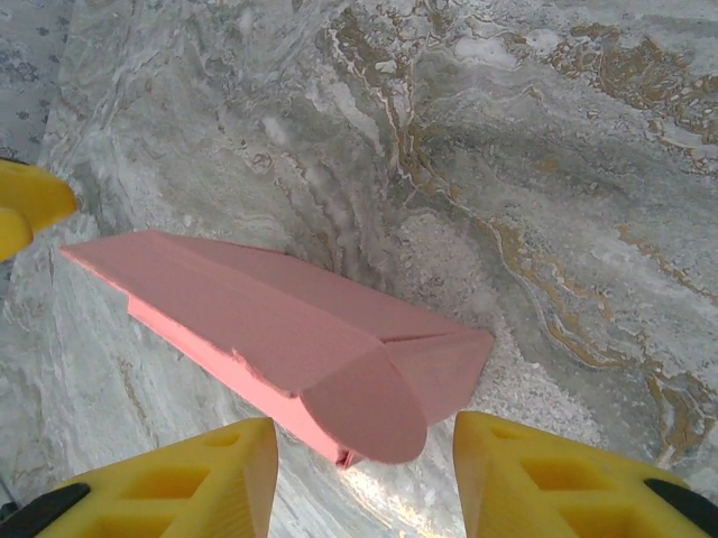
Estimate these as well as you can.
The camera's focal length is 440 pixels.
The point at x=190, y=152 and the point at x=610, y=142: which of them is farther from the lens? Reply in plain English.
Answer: Probably the point at x=190, y=152.
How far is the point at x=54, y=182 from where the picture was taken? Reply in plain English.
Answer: Depth: 219 millimetres.
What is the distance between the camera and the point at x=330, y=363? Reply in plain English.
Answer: The camera is 122 millimetres from the point at x=330, y=363.
